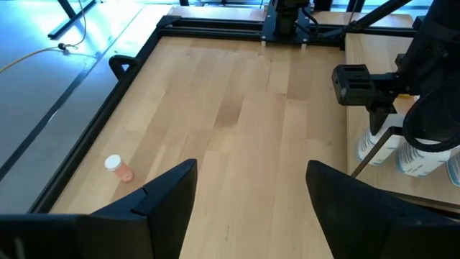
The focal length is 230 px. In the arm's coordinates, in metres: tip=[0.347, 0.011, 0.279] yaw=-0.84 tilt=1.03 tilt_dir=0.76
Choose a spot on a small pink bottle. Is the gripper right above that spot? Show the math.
Small pink bottle: at (118, 169)
Where the gripper would land: below the image
Gap right in the image ~ -0.214 m
Gap up in the image ~ 0.141 m
Image right, in the arm's axes = (cos(yaw), sin(yaw)) = (cos(-0.84), sin(-0.84)) = (0.667, -0.745)
Image up, in the arm's axes = (-sin(yaw), cos(yaw)) = (0.745, 0.667)
Move = gap right * image right + gap up * image up = -0.214 * (0.667, -0.745) + 0.141 * (0.745, 0.667) = (-0.038, 0.253) m
Target = tip + move = (0.347, 0.011) + (-0.038, 0.253) = (0.309, 0.264) m
Distance to move = sqrt((-0.038)**2 + 0.253**2) = 0.256 m
Lined up (within 0.02 m)? 0.256 >= 0.02, so no
